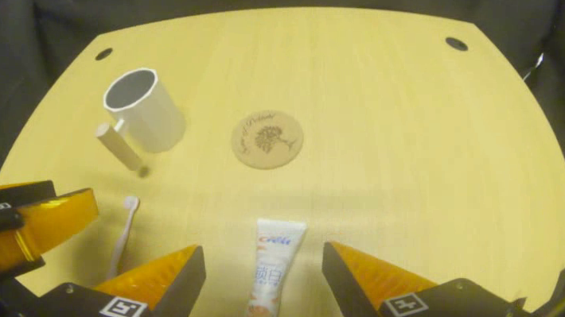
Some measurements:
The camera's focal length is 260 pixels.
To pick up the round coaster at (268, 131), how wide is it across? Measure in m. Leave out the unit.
0.092
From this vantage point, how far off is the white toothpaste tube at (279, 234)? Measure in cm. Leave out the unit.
21.8
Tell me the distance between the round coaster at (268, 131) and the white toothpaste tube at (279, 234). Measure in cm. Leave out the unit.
16.0
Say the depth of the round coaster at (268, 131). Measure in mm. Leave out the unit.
335
